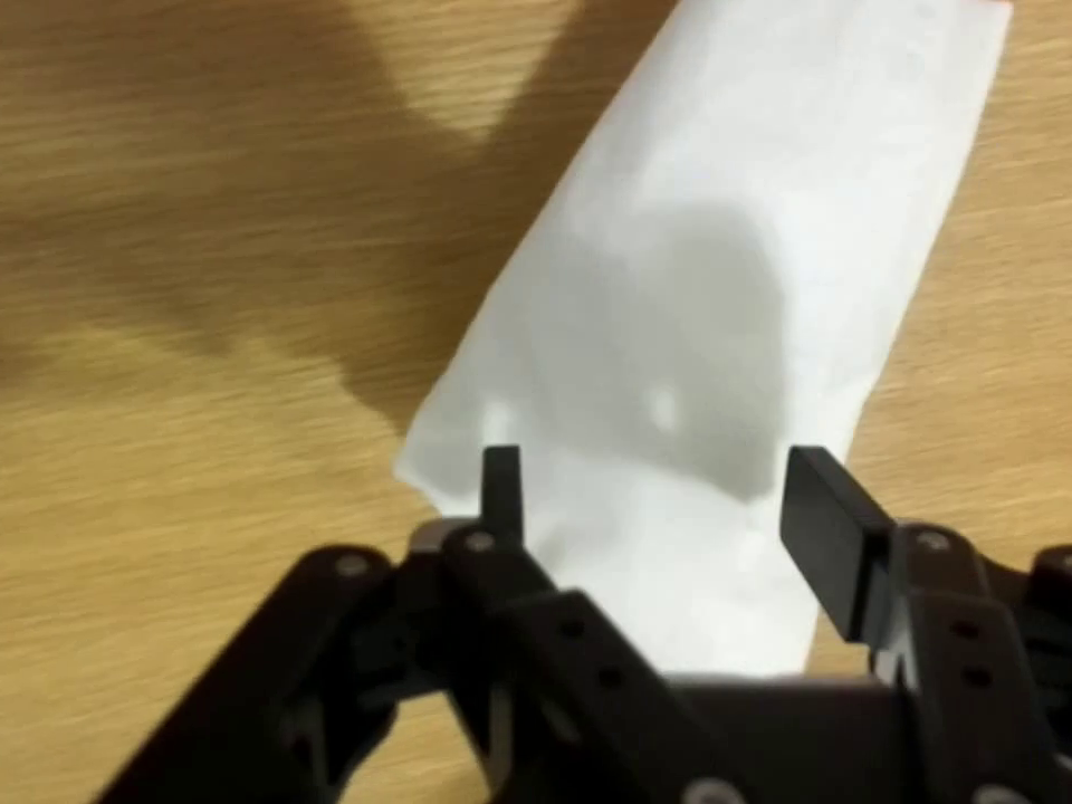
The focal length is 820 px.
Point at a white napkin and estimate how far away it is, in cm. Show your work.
Position in the image: (677, 344)
Endpoints: (526, 238), (887, 354)
Span in the image = √((887 − 526)² + (354 − 238)²) = 379 px
Real span ≈ 8.9 cm
Distance = focal length × real span / span in the image = 820 × 8.9 / 379 = 19.3 cm
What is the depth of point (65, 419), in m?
0.201
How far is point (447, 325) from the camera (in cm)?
20.7
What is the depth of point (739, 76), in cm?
17.3
